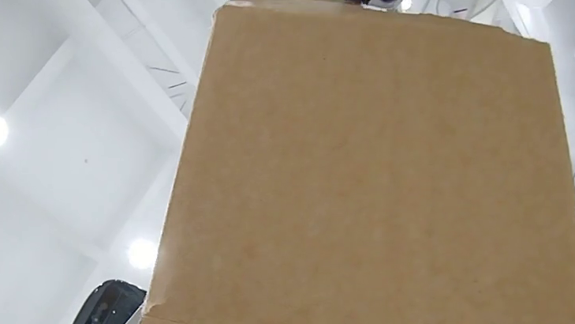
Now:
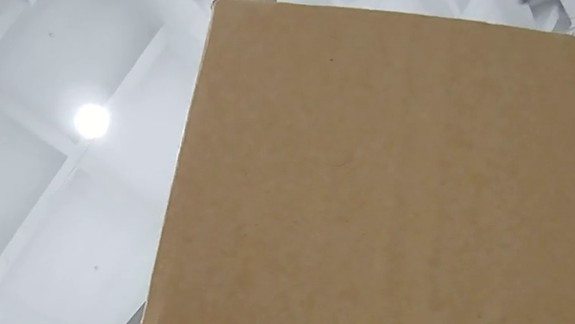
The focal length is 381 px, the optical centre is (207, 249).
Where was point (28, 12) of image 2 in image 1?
out of view
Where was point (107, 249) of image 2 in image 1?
[6, 269]
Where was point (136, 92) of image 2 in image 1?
[40, 102]
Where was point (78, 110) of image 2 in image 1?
out of view
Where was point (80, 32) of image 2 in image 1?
out of view
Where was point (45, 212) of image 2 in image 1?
out of view
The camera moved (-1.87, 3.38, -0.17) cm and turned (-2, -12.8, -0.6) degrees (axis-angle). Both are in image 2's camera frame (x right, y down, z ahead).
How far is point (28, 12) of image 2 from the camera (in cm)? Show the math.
Match in image 1: out of view, so can't triangulate
Depth by eye ≈ 313.6 cm
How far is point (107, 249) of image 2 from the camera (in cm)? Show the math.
Match in image 1: (6, 269)
Lens distortion: small
With the camera's turn undone = (6, 269) rotated by (2, 12.8, 0.6) degrees = (105, 253)
Disparity in y = 253 - 249 = 4 px, too small to triangulate
Depth by eye ≈ 376.8 cm
